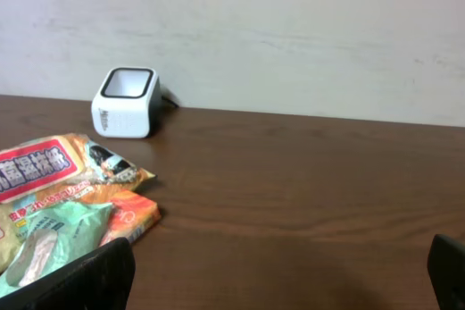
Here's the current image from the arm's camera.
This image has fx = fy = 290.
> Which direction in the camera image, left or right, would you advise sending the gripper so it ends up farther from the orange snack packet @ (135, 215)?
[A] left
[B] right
B
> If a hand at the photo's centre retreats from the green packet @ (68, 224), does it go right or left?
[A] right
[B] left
A
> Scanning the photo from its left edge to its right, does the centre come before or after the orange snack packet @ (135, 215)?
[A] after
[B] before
A
